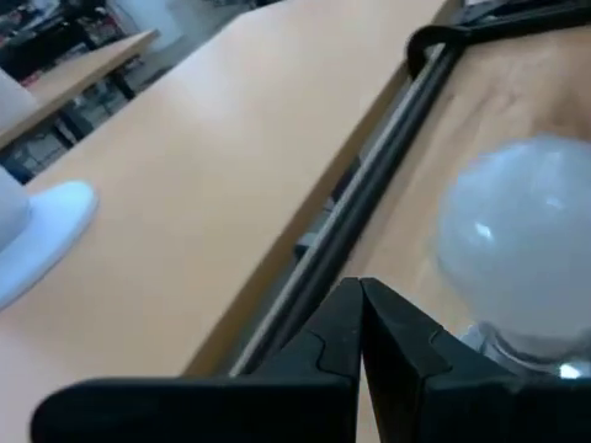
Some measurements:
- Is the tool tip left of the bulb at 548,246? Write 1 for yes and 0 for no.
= 1
